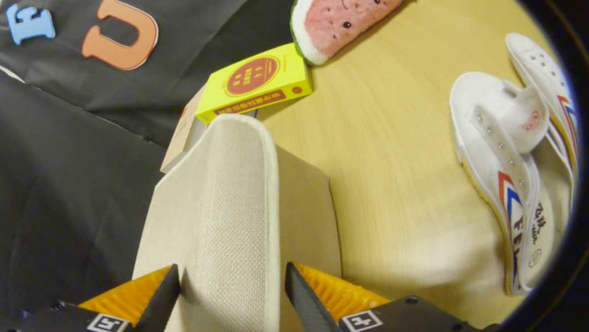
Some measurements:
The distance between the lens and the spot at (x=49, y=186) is 0.513 meters.
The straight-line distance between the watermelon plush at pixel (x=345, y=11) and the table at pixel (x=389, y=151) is 0.292 meters.
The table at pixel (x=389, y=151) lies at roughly 0.272 meters from the camera.
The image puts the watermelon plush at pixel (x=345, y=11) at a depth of 0.319 meters.
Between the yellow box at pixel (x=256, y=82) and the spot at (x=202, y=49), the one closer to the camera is the yellow box at pixel (x=256, y=82).
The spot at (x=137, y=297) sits 0.075 meters from the camera.
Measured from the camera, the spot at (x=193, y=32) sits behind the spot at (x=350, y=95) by 0.210 meters.
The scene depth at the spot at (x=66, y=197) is 0.562 meters.
